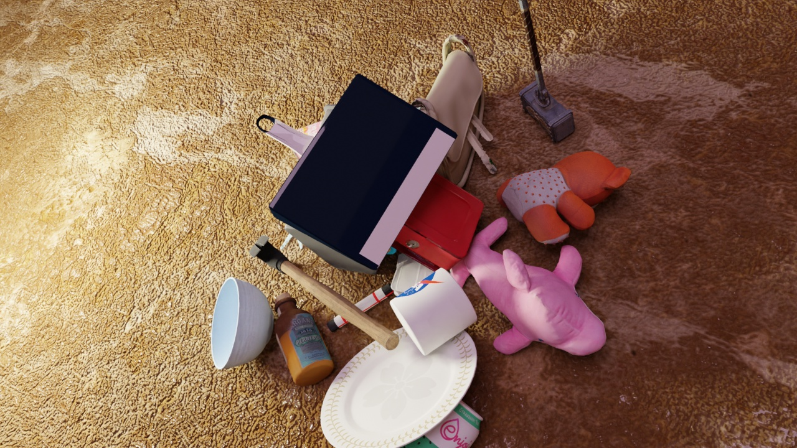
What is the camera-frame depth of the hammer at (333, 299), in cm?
91.7
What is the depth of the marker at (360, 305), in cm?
94.1
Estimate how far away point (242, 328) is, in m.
0.92
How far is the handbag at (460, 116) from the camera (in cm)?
95.2
